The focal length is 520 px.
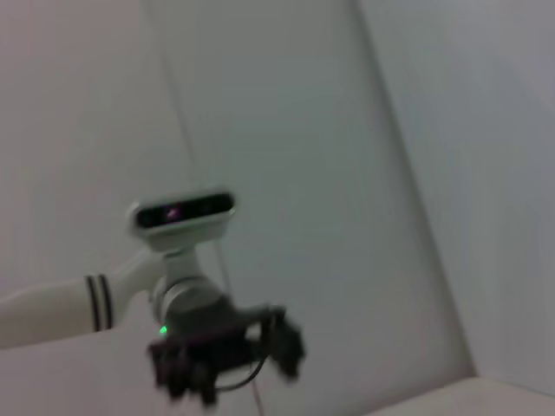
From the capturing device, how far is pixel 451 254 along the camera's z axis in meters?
0.773

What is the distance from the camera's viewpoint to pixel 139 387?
757mm

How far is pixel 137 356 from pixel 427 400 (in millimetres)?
439

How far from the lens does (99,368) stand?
75.0 cm

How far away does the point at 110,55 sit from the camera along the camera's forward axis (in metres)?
0.841

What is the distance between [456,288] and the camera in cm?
79.4

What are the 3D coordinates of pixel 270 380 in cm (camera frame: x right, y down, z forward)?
(-2.0, 26.3, 81.0)

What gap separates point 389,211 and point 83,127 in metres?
0.515

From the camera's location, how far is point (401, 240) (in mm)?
901

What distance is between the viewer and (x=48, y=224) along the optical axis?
77.2 centimetres

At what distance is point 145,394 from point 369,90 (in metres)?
0.594

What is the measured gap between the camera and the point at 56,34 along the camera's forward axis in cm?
82.7

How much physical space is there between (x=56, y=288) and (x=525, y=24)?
20.75 inches

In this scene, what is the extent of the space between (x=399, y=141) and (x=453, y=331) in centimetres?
33.9

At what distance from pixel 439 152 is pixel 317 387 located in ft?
1.328

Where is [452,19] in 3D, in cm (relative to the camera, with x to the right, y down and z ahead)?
(20.0, -22.6, 63.0)

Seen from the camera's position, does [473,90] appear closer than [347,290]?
Yes

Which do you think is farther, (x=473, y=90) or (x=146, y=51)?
(x=146, y=51)

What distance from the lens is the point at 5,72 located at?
2.618ft

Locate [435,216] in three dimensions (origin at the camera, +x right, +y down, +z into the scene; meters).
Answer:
(0.224, 0.010, 0.776)
